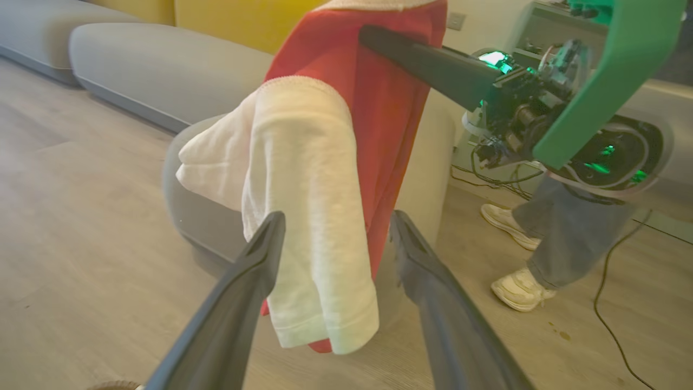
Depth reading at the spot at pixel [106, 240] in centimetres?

68.0 centimeters

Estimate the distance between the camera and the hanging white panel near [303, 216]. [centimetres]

13.4 centimeters

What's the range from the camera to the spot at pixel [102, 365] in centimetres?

46.1 centimeters

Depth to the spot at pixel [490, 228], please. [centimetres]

114.8 centimeters

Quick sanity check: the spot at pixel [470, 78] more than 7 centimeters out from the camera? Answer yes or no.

yes

